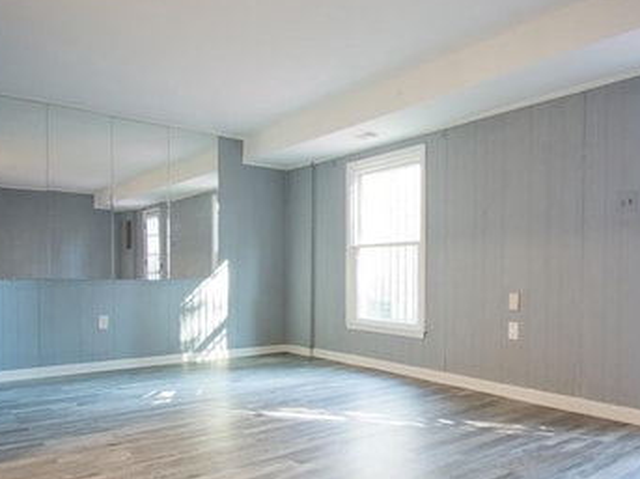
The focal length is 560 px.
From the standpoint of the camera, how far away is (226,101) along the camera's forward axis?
208 inches

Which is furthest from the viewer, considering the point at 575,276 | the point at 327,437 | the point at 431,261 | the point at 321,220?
the point at 321,220

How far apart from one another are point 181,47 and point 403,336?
3090mm

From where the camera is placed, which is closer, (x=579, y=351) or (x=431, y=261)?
(x=579, y=351)

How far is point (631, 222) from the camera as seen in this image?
350cm

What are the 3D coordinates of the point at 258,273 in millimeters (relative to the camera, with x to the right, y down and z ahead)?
(-695, 419, 6728)

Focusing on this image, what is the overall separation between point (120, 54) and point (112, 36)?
325mm

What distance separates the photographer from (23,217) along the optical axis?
533 cm

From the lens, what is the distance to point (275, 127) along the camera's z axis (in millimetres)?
6044

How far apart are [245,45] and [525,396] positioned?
10.7 feet

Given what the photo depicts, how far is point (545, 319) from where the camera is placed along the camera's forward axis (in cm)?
400

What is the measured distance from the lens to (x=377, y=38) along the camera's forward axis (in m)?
3.82

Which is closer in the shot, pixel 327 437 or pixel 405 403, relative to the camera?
pixel 327 437

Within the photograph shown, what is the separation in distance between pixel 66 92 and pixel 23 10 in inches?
63.1

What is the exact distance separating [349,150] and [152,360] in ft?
9.91

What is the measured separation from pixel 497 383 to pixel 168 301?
11.8 ft

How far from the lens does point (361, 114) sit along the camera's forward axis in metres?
4.86

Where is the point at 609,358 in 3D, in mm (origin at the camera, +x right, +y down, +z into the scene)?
(1977, 812, 3537)

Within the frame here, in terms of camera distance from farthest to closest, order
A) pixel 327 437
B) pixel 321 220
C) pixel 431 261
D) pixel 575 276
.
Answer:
pixel 321 220 > pixel 431 261 > pixel 575 276 > pixel 327 437

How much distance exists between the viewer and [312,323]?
657cm

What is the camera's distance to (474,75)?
3846 millimetres

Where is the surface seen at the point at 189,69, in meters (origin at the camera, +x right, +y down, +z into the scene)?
(-0.95, -1.25, 4.54)
